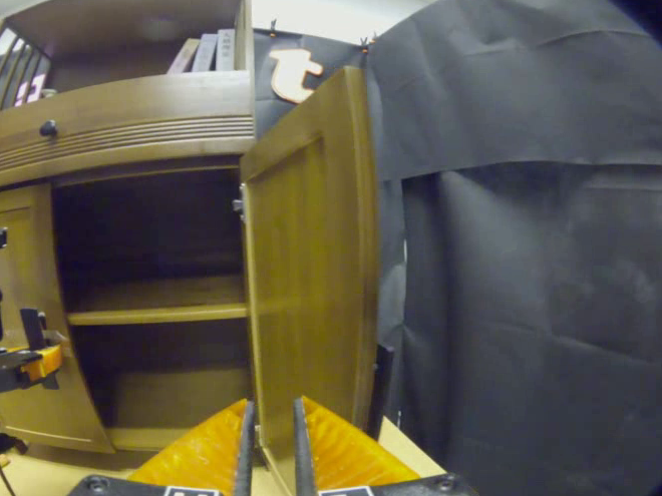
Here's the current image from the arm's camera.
the surface at (271,282) vs the surface at (102,63), which is further away
=> the surface at (102,63)
Give me the depth of the surface at (517,105). I need it in m.
=> 0.623 meters
depth from camera for the surface at (492,196)
I need it in m.
=> 0.744 meters
Checking: how far is the surface at (492,196) from the surface at (394,84) in m?
=> 0.693 meters
distance from camera to the surface at (394,84) in m?
=> 1.110 meters
Less than 0.29 meters from the camera: is that where the surface at (235,142) is? Return a boolean.
=> false
Estimate how far from the lens the surface at (504,418) is. I need it in m.
=> 0.656 meters
In the actual world, the surface at (504,418) is how far from the surface at (235,142) in m?
=> 0.919 meters
